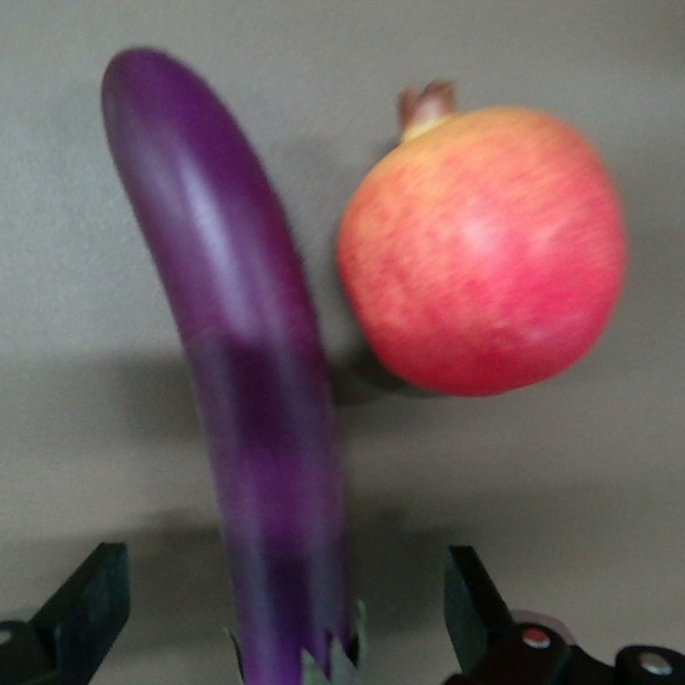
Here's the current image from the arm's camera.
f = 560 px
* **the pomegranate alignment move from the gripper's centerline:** Right by 1.9 inches / up by 3.5 inches.
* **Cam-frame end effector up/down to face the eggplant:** Up.
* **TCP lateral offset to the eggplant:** Left by 0.4 inches.
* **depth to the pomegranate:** 5.3 inches.
